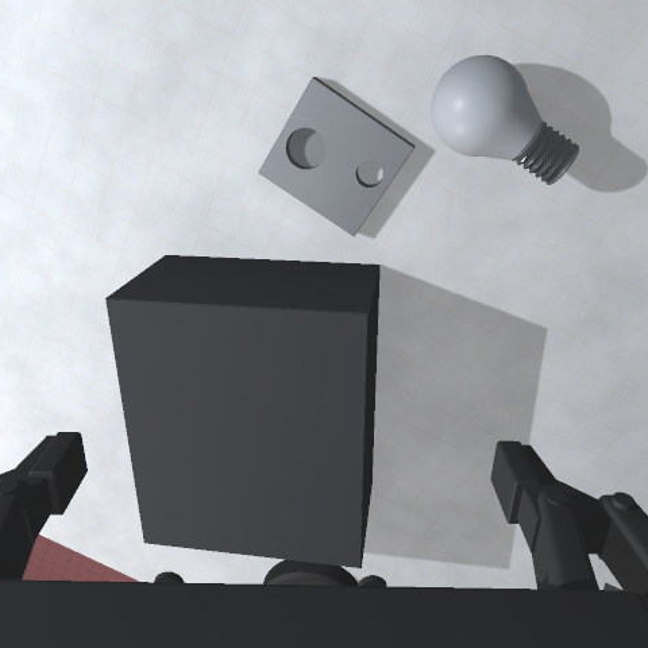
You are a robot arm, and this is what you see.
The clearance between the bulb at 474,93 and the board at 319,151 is 1.8 centimeters.
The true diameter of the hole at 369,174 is 1.6 centimeters.
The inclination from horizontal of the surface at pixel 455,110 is 32 deg.
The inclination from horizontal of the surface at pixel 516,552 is 0 deg.
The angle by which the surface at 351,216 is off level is 0 deg.
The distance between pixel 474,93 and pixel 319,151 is 10.5 centimeters.
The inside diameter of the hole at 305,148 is 2.4 centimeters.
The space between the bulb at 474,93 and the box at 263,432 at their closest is 8.6 centimeters.
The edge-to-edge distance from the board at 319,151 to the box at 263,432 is 2.1 centimeters.
